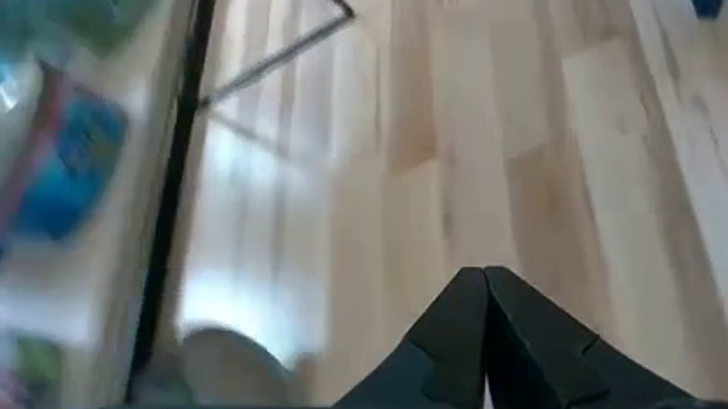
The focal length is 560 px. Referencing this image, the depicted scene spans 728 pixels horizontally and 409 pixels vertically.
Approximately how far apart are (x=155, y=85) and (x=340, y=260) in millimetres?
150

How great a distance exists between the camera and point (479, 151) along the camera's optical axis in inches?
12.76

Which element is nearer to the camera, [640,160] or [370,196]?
[640,160]

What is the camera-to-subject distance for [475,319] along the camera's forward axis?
0.079 meters

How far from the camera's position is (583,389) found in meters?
0.059

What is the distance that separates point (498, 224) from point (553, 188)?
3.6cm

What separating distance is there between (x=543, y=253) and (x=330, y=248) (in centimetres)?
15.3

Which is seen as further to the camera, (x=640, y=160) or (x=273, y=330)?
(x=273, y=330)

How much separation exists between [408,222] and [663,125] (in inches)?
6.04

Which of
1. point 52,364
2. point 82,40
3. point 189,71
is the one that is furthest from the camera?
point 189,71

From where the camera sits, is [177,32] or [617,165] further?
[177,32]

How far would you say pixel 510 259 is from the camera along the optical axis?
0.932 feet

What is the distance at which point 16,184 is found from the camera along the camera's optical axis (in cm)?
25.4

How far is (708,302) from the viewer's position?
8.43 inches

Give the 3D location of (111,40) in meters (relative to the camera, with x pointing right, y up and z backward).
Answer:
(-0.136, 0.089, -0.323)

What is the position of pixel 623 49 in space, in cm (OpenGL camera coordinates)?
(13.8, 8.3, -28.3)

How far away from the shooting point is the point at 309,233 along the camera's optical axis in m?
0.398

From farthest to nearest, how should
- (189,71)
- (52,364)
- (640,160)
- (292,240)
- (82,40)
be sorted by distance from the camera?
(189,71) → (292,240) → (82,40) → (640,160) → (52,364)

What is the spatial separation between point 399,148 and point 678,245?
0.617 feet

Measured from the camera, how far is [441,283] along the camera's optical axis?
1.012 ft

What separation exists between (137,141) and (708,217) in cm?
26.1

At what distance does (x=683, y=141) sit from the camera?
0.244 meters

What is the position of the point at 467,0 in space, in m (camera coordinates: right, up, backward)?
(0.071, 0.141, -0.380)
